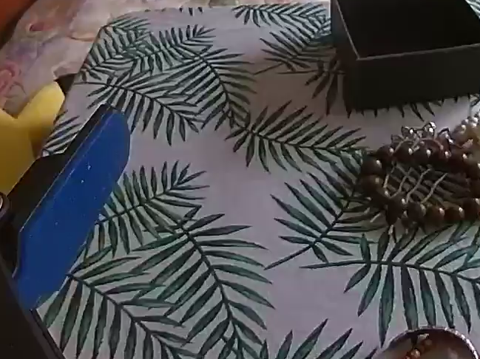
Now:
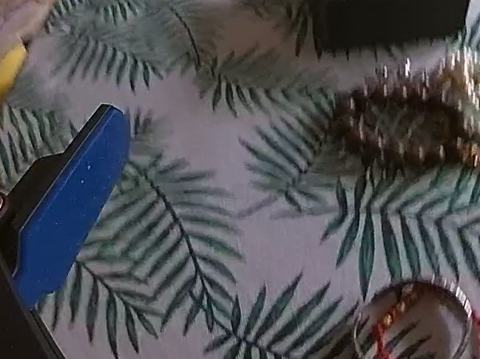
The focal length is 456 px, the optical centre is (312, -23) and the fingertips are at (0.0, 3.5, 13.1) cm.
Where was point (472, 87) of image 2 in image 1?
out of view
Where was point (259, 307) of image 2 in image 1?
[285, 351]
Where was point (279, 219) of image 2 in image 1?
[306, 270]
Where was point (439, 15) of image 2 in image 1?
[464, 74]
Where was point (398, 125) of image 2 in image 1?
[421, 183]
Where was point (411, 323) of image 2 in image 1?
out of view
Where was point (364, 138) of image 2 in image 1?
[389, 195]
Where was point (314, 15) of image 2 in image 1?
[344, 72]
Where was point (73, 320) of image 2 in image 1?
[112, 357]
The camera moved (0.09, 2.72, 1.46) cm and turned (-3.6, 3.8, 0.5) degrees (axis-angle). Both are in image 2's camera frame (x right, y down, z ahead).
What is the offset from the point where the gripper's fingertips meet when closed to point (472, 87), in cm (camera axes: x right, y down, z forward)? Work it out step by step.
Match in image 1: out of view, so can't triangulate
Estimated depth ≈ 30.4 cm
Right of the camera ≈ 11.4 cm
Down from the camera ≈ 7.8 cm
Offset = (right, down, depth) − fingertips = (11.4, 7.8, 30.4) − (0.0, 3.5, 13.1) = (11.4, 4.3, 17.3) cm
Would closing now pinch that exact spot? no
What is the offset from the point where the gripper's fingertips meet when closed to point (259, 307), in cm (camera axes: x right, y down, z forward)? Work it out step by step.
Match in image 1: (285, 351)
Lens distortion: too large to triangulate
Estimated depth ≈ 18.8 cm
Right of the camera ≈ -2.8 cm
Down from the camera ≈ 17.0 cm
Offset = (right, down, depth) − fingertips = (-2.8, 17.0, 18.8) − (0.0, 3.5, 13.1) = (-2.8, 13.5, 5.7) cm
Would closing now pinch that exact spot? no
